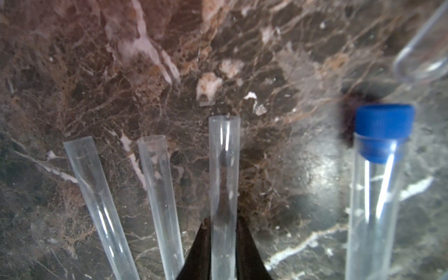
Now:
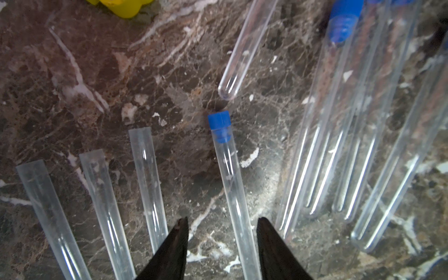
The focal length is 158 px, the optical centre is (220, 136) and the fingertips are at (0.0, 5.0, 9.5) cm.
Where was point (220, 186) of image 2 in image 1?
[334, 221]
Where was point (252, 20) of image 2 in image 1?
out of view
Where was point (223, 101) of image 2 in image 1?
[387, 85]
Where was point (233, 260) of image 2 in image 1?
out of view
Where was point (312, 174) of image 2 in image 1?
out of view
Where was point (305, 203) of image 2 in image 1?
out of view
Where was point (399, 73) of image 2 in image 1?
out of view
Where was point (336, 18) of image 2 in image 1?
out of view
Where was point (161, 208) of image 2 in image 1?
[233, 225]
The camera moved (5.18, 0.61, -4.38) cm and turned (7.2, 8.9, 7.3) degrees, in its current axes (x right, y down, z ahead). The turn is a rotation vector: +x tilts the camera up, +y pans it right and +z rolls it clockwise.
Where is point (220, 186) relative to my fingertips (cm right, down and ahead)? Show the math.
In image 1: (334, 221)
Lens distortion: small
Without the rotation = (334, 221) rotated by (-7.2, -8.9, -7.3) degrees = (317, 224)
Parallax in x = 317 − 220 = 97 px
Pixels from centre = 317 − 220 = 97 px
Depth = (focal length × move right − pixels from centre × move ahead) ÷ parallax = (158 × 5.18 − 97 × (-4.38)) ÷ 97 = (818.44 − (-424.86)) ÷ 97 = 1243.3 ÷ 97 = 12.8 cm
Right of the camera ≈ 0.0 cm
Down from the camera ≈ 3.8 cm
Offset = (right, down, depth) − fingertips = (0.0, 3.8, 12.8) − (0.0, 5.0, 9.5) = (0.0, -1.2, 3.3) cm
Between the fingers? no
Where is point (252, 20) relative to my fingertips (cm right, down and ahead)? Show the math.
In image 1: out of view, so can't triangulate
Depth by eye ≈ 10.8 cm
Right of the camera ≈ 2.2 cm
Down from the camera ≈ -7.4 cm
Offset = (right, down, depth) − fingertips = (2.2, -7.4, 10.8) − (0.0, 5.0, 9.5) = (2.2, -12.4, 1.3) cm
Between the fingers? no
